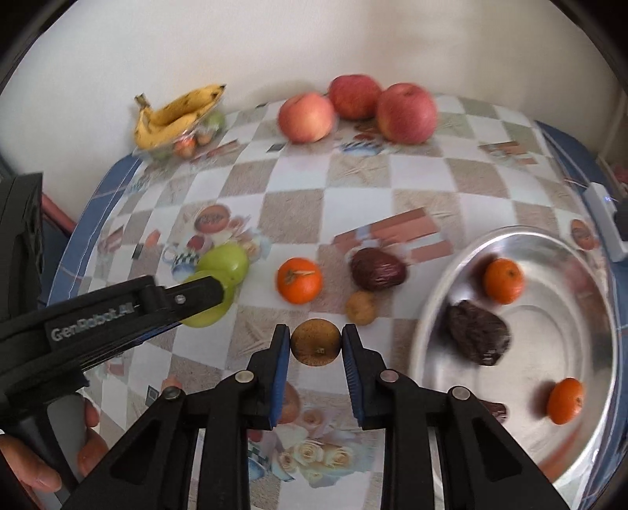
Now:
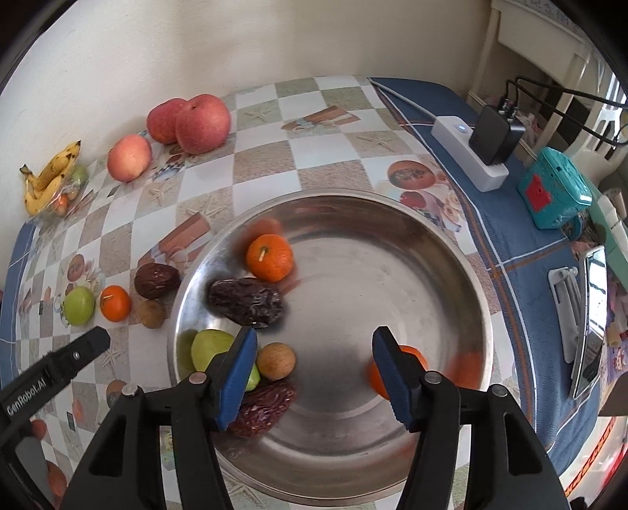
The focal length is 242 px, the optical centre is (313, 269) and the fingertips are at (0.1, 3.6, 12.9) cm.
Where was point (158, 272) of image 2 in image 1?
[385, 262]
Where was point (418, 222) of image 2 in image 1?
[595, 285]
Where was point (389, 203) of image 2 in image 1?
[582, 260]
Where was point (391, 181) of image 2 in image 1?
[572, 236]
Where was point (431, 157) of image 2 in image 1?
[591, 222]
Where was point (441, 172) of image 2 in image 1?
[597, 238]
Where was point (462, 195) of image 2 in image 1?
[608, 264]
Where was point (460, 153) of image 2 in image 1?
[605, 223]
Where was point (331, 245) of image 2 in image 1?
[535, 283]
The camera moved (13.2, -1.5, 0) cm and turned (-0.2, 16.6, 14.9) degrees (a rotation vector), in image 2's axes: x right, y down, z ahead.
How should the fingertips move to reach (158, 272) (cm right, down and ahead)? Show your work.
Match in image 1: (385, 262)
Lens distortion: too large to triangulate
Depth ~ 17.0 cm
Right of the camera ~ -12.8 cm
Down from the camera ~ 0.2 cm
Offset = (right, down, depth) - fingertips = (-12.8, 0.2, 17.0) - (0.1, 3.6, 12.9) = (-12.9, -3.4, 4.1) cm
Would the fingertips close on that exact spot? no
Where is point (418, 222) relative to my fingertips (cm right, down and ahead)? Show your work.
Match in image 1: (595, 285)
Lens distortion: too large to triangulate
Depth ~ 16.6 cm
Right of the camera ~ 7.9 cm
Down from the camera ~ -3.5 cm
Offset = (right, down, depth) - fingertips = (7.9, -3.5, 16.6) - (0.1, 3.6, 12.9) = (7.8, -7.1, 3.7) cm
Would the fingertips close on that exact spot? no
